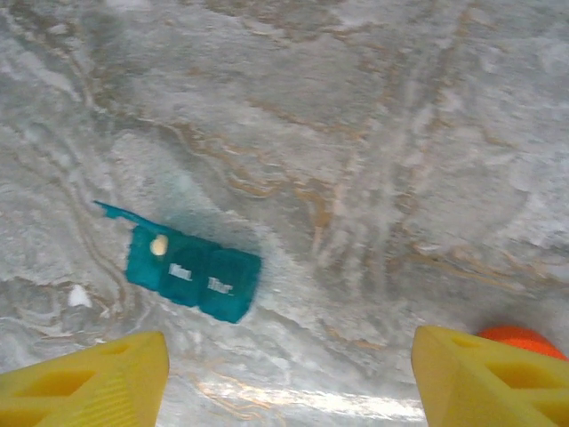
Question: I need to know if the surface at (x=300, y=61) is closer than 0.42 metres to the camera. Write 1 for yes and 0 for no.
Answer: 1

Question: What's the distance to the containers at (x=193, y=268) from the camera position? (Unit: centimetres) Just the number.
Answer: 20.8

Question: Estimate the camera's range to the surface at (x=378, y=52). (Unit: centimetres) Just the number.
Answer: 19.6

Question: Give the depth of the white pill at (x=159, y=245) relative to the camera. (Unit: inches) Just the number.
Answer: 8.7

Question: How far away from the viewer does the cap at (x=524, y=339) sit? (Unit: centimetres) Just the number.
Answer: 16.9

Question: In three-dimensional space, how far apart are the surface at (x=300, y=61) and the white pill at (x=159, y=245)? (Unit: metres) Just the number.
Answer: 0.144

